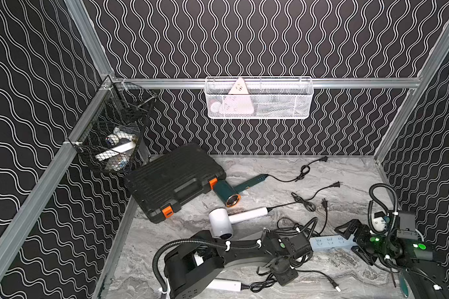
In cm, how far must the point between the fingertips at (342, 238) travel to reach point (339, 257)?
14.4
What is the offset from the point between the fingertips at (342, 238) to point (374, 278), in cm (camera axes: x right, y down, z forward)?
13.4, 15.6, 5.9
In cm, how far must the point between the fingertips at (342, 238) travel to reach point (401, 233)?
21.7
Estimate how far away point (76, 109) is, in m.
0.771
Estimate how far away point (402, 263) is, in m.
0.546
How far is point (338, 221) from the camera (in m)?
1.001
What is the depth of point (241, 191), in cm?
108.1
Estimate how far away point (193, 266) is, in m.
0.508
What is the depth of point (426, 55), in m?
0.886
